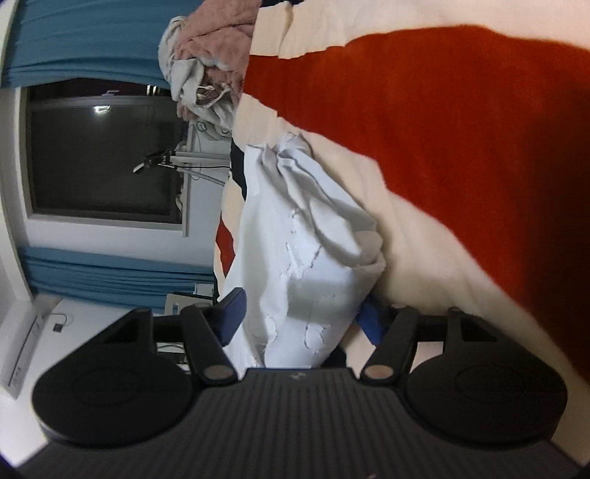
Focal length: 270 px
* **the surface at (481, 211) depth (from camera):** 8 cm
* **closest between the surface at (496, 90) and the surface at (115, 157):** The surface at (496, 90)
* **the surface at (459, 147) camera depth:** 9 cm
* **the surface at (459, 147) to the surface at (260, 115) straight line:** 38 cm
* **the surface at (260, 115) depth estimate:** 42 cm
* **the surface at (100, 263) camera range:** 170 cm
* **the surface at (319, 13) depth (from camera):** 26 cm
